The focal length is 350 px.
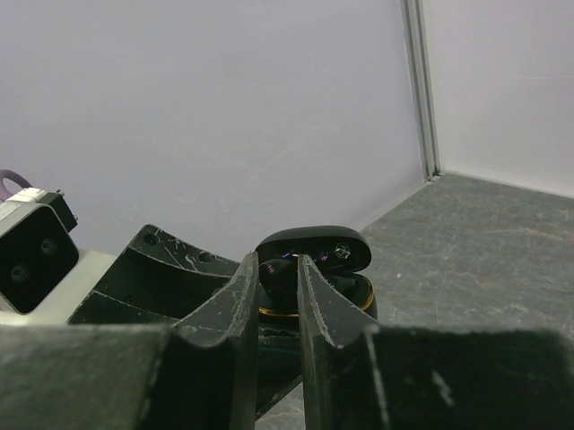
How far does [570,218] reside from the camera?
1.865ft

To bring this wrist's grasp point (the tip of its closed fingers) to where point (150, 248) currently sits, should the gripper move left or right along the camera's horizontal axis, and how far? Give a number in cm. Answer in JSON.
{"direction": "left", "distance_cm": 7.1}

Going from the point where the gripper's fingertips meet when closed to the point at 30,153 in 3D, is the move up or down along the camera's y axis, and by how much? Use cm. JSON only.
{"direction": "up", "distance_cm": 10.4}

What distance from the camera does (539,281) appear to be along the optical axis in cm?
48.5

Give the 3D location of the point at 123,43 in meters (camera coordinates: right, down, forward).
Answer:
(-0.225, -0.240, 0.483)

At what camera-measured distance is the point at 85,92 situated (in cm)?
47.7

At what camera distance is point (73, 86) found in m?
0.467

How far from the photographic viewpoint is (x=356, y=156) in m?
0.756

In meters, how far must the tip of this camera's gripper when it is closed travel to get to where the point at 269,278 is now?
0.010

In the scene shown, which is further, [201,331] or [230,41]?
[230,41]

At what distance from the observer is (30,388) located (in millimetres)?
30

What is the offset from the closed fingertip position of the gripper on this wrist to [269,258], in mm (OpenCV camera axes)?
(-5, -1, 13)

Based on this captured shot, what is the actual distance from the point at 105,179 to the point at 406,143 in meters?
0.643

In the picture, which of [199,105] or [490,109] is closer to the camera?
[199,105]

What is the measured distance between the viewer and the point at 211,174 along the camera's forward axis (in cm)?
60.2

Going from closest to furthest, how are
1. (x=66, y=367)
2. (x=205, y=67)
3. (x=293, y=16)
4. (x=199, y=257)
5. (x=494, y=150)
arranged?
(x=66, y=367), (x=199, y=257), (x=205, y=67), (x=293, y=16), (x=494, y=150)

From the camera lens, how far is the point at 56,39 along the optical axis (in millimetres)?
445

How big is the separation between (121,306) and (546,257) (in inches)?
23.07

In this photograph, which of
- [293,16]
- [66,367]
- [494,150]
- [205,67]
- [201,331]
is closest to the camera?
[66,367]

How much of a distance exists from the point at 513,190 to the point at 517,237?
0.153 metres

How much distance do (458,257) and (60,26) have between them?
0.665 m

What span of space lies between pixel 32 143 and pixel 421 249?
618 mm

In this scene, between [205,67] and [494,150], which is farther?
[494,150]

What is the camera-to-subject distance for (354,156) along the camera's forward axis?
753 millimetres

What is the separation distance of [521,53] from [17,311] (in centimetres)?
75.6

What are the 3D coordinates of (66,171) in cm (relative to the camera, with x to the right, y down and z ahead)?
(-30.9, -6.3, 49.2)

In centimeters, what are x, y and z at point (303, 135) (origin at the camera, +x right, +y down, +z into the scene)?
(3.5, -15.4, 67.5)
